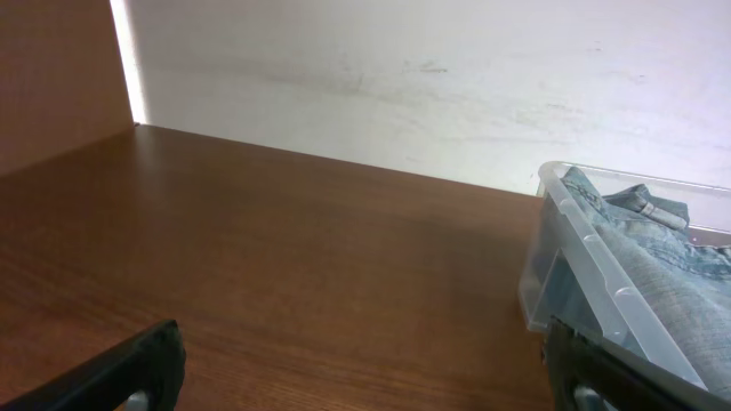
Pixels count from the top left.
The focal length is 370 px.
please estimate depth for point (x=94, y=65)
23 inches
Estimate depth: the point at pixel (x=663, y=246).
11 inches
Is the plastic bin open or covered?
Open at the top
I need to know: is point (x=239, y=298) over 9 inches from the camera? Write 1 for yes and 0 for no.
1
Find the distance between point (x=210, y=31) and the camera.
24 inches
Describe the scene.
A dark brown wooden surface sits against a pale, scuffed wall, with a brown panel at the left. On the right is a clear plastic bin holding blue denim fabric. Two dark gripper fingers show at the bottom corners.
